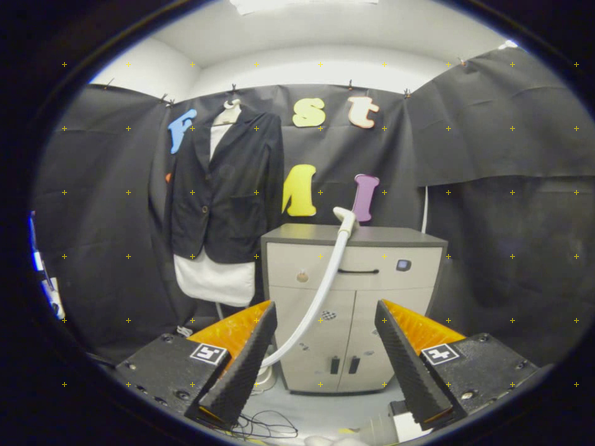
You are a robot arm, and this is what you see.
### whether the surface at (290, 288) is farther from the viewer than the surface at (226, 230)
nope

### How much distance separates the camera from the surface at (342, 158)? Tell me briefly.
104.5 cm.

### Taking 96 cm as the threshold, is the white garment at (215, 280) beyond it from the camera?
nope

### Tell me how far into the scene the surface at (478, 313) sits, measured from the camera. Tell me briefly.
Around 52.6 cm.

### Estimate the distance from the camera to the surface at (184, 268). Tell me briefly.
Roughly 64.6 cm from the viewpoint.

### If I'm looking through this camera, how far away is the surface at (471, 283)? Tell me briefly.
Roughly 60.7 cm from the viewpoint.

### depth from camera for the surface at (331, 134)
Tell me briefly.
Maybe 103.5 cm.

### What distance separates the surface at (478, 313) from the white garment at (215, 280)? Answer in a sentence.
I'd say 108.5 cm.

